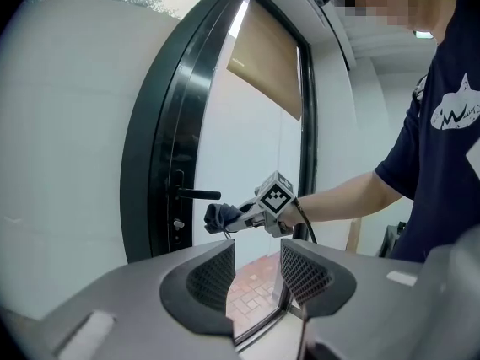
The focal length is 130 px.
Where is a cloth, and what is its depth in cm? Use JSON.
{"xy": [218, 216], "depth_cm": 30.8}
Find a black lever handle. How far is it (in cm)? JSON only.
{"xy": [185, 193], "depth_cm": 29.8}
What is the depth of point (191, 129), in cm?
32.5
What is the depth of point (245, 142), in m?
0.49
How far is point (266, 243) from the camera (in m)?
0.63
